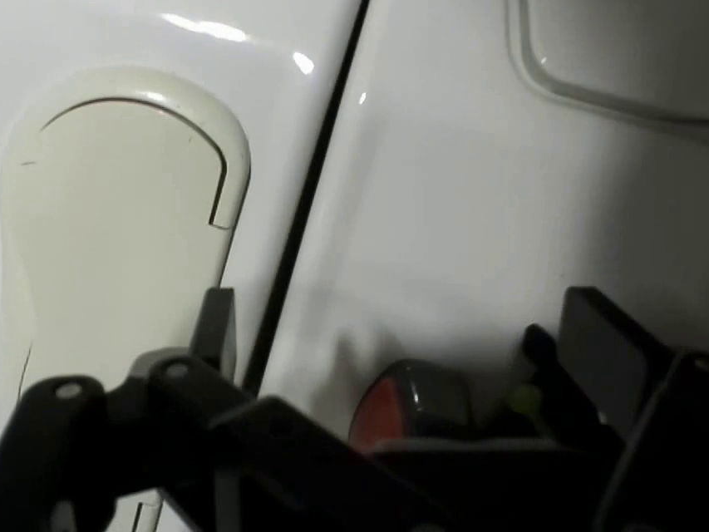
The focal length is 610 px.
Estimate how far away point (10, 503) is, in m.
0.08
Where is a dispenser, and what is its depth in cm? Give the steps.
Pixel: (115, 242)
Endpoints: (2, 238), (230, 238)
Span in pixels = 230 - 2 = 228 px
True span: about 13.7 cm
Depth = focal length * true span / span in pixels = 610 * 13.7 / 228 = 36.7 cm
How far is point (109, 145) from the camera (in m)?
0.34
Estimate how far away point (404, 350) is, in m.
0.36
